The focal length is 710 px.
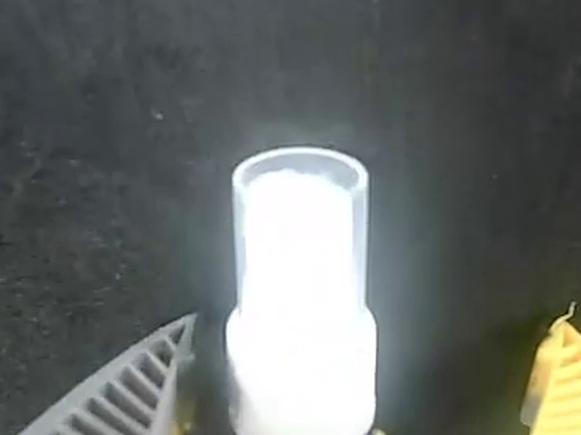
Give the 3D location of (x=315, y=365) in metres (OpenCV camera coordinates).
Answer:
(0.004, 0.022, 0.108)

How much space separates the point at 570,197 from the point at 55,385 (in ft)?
0.32

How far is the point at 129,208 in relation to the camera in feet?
0.37

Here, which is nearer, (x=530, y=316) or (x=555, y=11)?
(x=555, y=11)

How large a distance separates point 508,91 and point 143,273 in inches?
2.54

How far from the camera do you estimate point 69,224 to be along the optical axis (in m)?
0.12

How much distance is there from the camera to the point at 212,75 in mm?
102

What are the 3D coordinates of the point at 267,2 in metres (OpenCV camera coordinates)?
(-0.003, -0.029, 0.096)

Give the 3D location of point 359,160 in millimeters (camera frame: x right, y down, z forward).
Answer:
(10, -9, 108)

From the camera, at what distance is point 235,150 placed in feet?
0.35

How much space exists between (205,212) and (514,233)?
4.9 centimetres

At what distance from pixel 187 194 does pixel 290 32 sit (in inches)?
1.20

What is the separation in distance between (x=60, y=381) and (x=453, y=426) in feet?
0.25

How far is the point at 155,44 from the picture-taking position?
0.10 meters

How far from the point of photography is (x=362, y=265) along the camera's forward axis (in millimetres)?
115

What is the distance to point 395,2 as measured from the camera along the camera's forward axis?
0.315 feet

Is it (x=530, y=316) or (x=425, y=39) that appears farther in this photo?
(x=530, y=316)

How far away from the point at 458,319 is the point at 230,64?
0.193 feet

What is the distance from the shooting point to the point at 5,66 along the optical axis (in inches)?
4.01

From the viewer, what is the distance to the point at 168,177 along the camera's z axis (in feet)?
0.36
